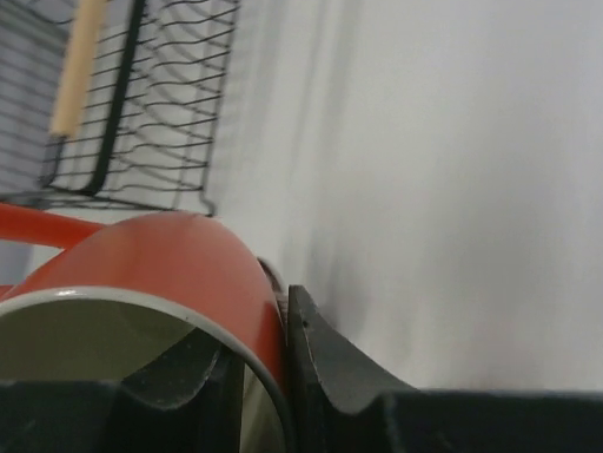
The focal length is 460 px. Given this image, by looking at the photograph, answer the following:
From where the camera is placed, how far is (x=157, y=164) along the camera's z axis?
59.6cm

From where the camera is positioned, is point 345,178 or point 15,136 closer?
point 345,178

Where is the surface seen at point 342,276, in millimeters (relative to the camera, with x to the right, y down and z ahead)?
(34, 43, 397)

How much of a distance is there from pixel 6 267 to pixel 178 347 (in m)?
0.803

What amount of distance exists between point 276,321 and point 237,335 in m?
0.030

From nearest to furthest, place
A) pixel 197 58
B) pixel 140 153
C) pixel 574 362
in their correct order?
1. pixel 574 362
2. pixel 197 58
3. pixel 140 153

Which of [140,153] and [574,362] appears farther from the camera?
[140,153]

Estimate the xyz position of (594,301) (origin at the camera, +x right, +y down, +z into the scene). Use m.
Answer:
(0.179, 0.046, 0.288)

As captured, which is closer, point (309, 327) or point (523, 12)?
point (309, 327)

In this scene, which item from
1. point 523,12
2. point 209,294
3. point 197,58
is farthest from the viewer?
point 197,58

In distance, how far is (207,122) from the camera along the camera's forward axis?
0.545 meters

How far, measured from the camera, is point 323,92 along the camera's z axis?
1.498 feet

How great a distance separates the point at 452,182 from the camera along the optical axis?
358mm

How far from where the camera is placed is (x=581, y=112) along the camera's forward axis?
12.47 inches

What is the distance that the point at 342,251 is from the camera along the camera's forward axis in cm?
40.3

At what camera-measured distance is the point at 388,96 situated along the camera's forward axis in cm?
41.1

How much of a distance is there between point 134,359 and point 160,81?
55.3cm

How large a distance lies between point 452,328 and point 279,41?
35.4 cm

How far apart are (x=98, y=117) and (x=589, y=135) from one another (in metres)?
0.673

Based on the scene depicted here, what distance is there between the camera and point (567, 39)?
332 millimetres

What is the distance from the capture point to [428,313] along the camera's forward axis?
1.139 ft

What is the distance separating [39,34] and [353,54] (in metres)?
0.582

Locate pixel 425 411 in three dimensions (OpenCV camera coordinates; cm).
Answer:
(0.9, 1.3, 3.3)
